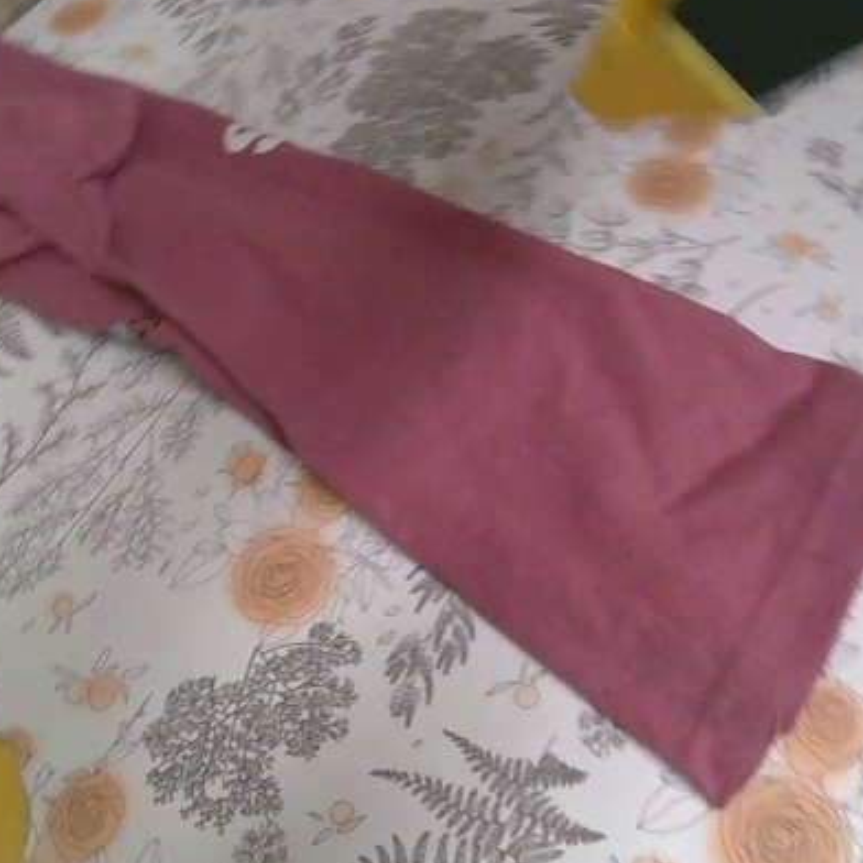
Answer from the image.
Current distance from fingertips to the maroon cloth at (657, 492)?
Roughly 24.5cm
